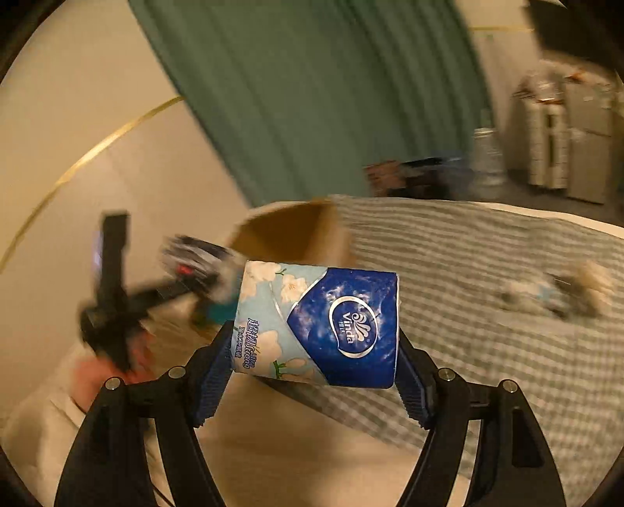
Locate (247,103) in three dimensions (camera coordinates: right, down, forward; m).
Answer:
(-0.269, -0.676, 0.842)

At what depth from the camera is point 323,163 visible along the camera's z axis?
3.837ft

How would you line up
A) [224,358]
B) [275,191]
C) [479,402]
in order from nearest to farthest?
[479,402] < [224,358] < [275,191]

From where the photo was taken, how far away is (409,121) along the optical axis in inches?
55.92

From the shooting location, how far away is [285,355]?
92mm

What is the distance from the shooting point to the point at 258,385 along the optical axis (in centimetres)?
35.2

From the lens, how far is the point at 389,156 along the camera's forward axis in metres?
1.65

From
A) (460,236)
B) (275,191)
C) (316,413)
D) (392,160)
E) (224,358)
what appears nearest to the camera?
(224,358)

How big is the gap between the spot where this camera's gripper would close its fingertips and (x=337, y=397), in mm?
225

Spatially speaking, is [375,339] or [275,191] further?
[275,191]

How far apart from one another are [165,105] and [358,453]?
1062 mm

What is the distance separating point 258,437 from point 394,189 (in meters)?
1.61

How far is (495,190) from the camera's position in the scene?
1079 mm

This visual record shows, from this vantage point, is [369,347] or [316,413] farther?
[316,413]

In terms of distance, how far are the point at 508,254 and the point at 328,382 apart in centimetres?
38.6

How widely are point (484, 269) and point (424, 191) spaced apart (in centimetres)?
135.7

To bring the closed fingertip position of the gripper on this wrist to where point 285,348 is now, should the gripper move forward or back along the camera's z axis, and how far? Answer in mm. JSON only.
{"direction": "back", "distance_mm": 36}

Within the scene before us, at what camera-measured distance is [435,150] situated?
149.6 cm

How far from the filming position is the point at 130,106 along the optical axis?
52.9 centimetres

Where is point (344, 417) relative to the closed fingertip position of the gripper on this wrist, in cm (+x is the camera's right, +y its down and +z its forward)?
(4.4, 16.7, 13.7)

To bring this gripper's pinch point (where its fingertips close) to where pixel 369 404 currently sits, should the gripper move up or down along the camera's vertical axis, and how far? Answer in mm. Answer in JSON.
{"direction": "down", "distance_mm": 148}

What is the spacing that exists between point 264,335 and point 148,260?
2.521 ft

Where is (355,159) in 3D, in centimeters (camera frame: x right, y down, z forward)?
(27.9, -62.5, 135.4)

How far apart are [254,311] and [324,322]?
3.0 cm

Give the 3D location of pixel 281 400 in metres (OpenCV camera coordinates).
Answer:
(-0.043, 0.207, 0.316)

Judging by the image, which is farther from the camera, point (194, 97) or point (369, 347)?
point (194, 97)

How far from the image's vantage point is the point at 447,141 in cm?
138.6
